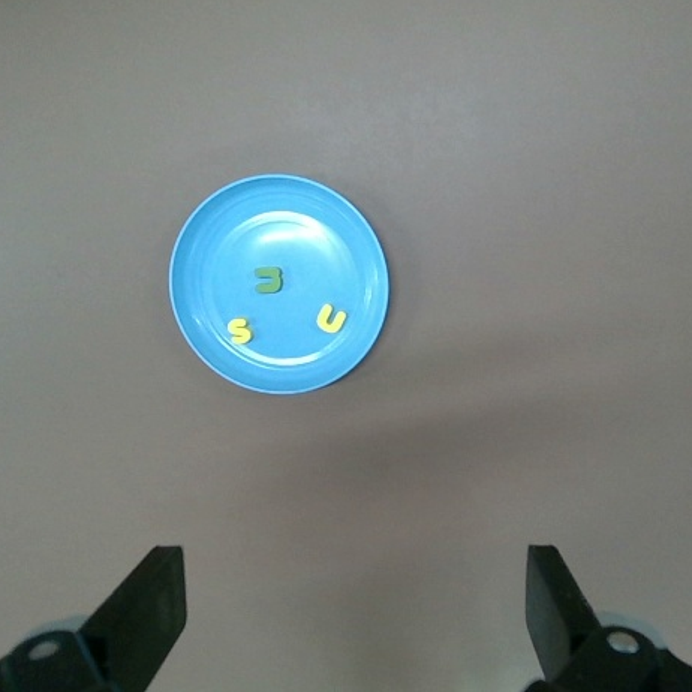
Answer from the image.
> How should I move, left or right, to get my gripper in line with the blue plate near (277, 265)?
left
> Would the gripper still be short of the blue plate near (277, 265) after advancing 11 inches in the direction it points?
yes
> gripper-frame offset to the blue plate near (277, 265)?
left 3.8 inches, then up 3.8 inches, then forward 15.0 inches
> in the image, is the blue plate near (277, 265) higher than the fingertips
yes
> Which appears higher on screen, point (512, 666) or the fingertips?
the fingertips
